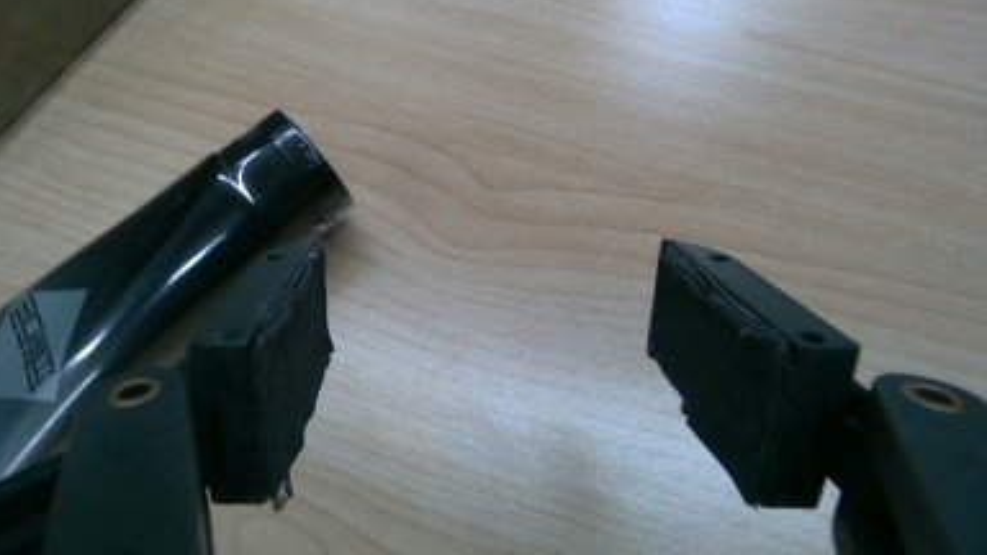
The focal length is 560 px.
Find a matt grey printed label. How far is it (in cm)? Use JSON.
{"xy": [24, 368], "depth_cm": 14.5}
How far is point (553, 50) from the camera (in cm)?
22.2
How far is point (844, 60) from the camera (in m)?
0.21
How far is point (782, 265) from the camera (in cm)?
16.9
